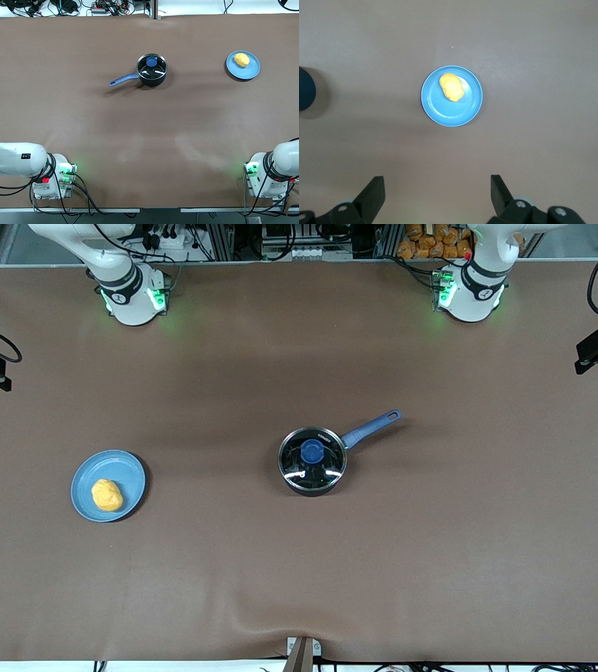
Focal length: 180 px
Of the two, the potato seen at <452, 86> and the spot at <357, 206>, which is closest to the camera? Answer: spot at <357, 206>
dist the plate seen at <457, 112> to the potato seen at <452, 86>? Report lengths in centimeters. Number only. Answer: 9.9
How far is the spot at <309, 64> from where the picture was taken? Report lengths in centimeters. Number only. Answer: 59.9
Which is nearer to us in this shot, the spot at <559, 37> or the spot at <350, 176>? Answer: spot at <559, 37>
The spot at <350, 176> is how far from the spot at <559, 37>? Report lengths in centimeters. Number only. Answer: 86.1
